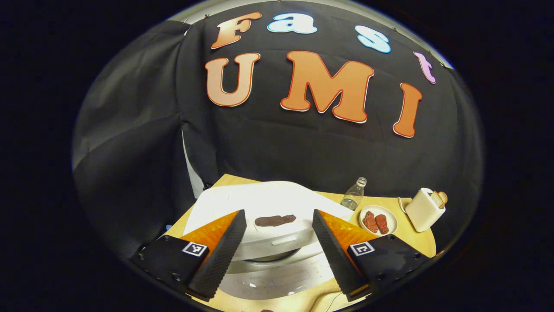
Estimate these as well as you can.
For the point at [265, 174] versus the point at [349, 234], the deeper object is the point at [265, 174].
The distance from the camera to the point at [223, 147] comes out to 0.74 m.
Seen from the camera, the point at [362, 70] lies at a depth of 0.36 m.
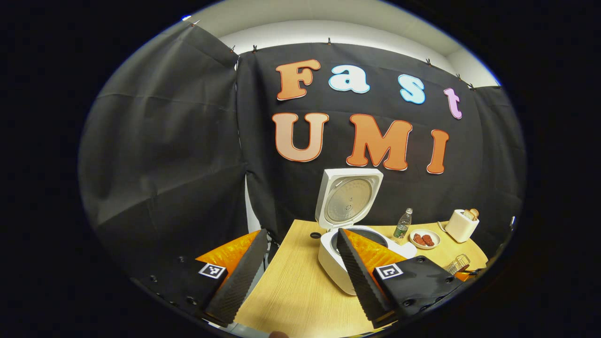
For the point at [371, 191] versus the point at [330, 154], the deeper object is the point at [330, 154].
The distance from the camera to the point at [284, 94] comes out to 0.78 m.
Seen from the camera, the point at [233, 213] lies at a depth of 0.81 m.
